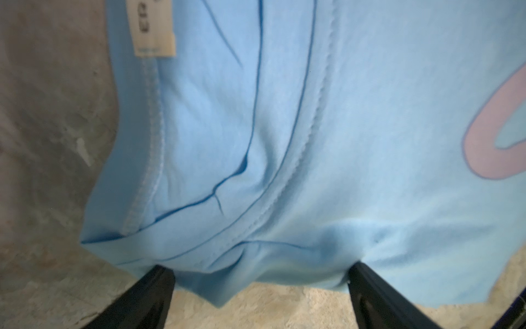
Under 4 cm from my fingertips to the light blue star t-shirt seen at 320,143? No
